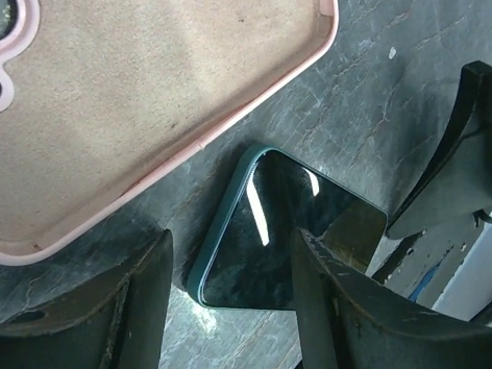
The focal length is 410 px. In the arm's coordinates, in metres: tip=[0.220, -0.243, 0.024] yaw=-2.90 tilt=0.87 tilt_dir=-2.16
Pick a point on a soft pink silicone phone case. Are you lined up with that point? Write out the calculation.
Soft pink silicone phone case: pixel (147, 42)
Where the gripper would land if lowered straight down: (211, 228)
Error right in the image ≈ -0.020 m
Error up in the image ≈ 0.068 m
Image right, in the arm's axes = (cos(yaw), sin(yaw)) = (cos(-2.90), sin(-2.90)) = (-0.971, -0.239)
Image up, in the arm's axes = (-sin(yaw), cos(yaw)) = (0.239, -0.971)
Move = error right * image right + error up * image up = -0.020 * (-0.971, -0.239) + 0.068 * (0.239, -0.971) = (0.036, -0.061) m
Target = tip + move = (0.220, -0.243) + (0.036, -0.061) = (0.256, -0.304) m
Length of the move = sqrt(0.036^2 + (-0.061)^2) = 0.071 m
Lined up (within 0.02 m)? 0.071 >= 0.02, so no
